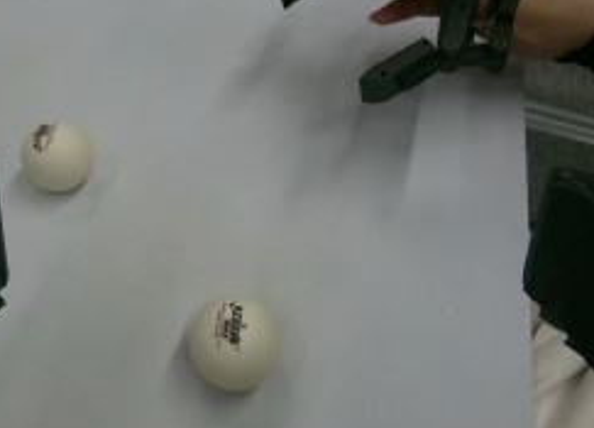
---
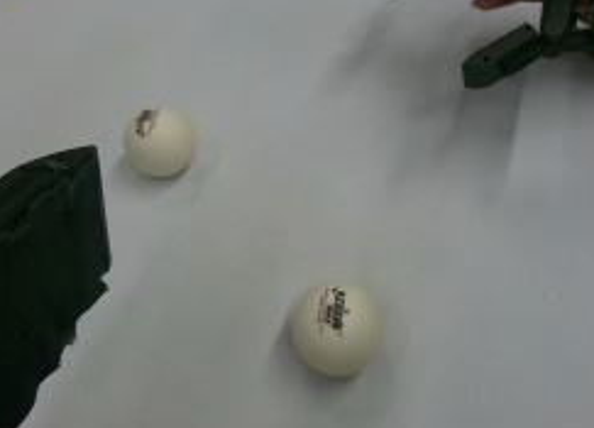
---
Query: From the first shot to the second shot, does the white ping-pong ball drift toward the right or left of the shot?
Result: right
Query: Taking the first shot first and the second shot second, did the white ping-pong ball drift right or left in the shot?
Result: right
